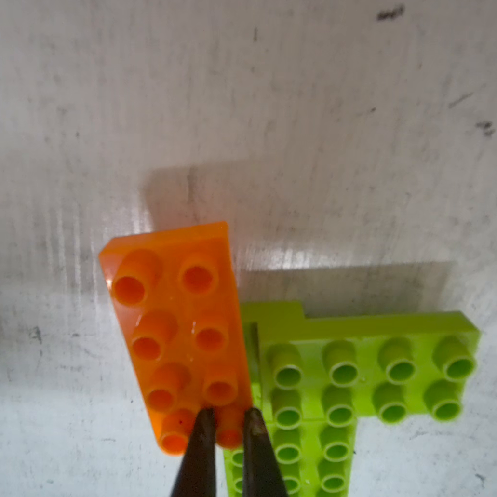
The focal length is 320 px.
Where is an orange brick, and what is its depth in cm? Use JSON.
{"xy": [169, 278], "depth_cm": 8.4}
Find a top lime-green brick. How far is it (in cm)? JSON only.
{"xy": [387, 366], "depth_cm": 9.3}
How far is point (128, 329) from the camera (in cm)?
8.8
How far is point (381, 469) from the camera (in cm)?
15.1
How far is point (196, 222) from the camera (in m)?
0.105
